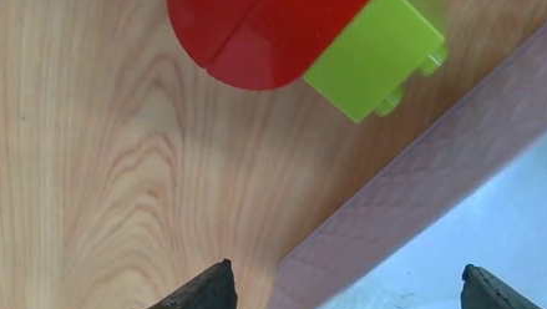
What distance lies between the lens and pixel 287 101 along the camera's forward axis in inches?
7.03

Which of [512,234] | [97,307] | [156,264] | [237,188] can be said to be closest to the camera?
[512,234]

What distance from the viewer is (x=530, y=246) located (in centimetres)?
18.1

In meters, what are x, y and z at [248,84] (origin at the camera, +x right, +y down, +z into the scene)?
(-0.006, -0.018, 0.142)

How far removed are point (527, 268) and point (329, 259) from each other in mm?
78

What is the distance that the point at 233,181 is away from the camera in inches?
7.90

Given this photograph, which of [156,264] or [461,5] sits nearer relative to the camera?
[461,5]

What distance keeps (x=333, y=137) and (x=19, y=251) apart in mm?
152

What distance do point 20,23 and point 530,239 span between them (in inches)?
7.23

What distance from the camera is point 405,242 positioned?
5.29 inches

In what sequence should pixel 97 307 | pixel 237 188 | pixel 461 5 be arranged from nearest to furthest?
pixel 461 5 < pixel 237 188 < pixel 97 307

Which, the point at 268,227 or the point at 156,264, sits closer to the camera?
the point at 268,227

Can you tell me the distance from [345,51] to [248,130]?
63 millimetres

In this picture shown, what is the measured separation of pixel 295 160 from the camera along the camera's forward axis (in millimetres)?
190

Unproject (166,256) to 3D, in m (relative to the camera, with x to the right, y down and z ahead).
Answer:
(-0.044, 0.042, 0.229)

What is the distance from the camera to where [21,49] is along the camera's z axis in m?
0.192

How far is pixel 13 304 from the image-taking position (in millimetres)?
268

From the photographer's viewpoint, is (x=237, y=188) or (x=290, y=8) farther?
(x=237, y=188)

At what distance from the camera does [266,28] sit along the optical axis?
0.438 ft

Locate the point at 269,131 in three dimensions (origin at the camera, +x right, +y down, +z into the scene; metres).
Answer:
(-0.001, -0.007, 0.186)

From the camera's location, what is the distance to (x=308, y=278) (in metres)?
0.177

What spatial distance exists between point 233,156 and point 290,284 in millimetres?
49

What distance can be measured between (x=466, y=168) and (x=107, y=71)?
121 mm
